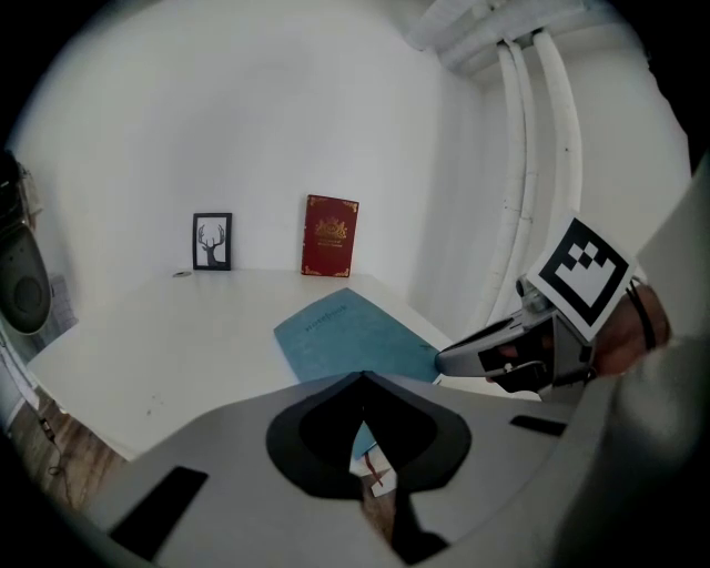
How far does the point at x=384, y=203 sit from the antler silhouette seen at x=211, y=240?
65.2 centimetres

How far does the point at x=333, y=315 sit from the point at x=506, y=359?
21.3 centimetres

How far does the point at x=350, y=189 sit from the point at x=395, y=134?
30.5 centimetres

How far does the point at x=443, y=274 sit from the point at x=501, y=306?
35.5 centimetres

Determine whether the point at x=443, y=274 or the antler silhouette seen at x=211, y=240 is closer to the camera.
the antler silhouette seen at x=211, y=240

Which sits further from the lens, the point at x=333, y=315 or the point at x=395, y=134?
the point at x=395, y=134

